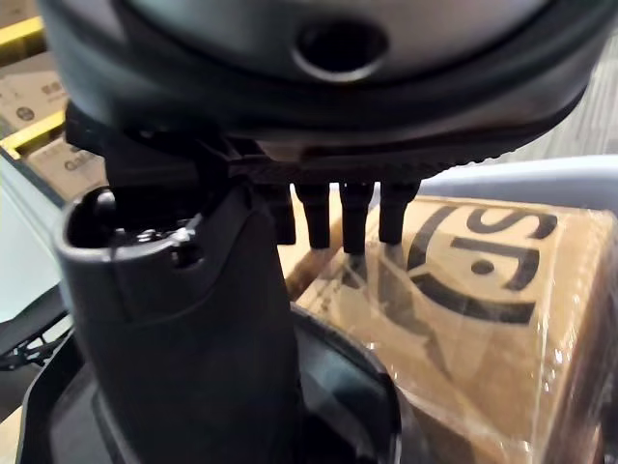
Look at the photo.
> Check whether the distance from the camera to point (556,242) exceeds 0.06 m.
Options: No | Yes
Yes
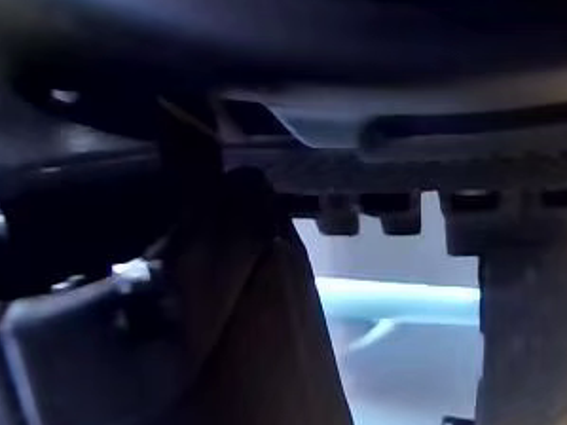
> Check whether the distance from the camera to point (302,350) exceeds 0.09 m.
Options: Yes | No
No
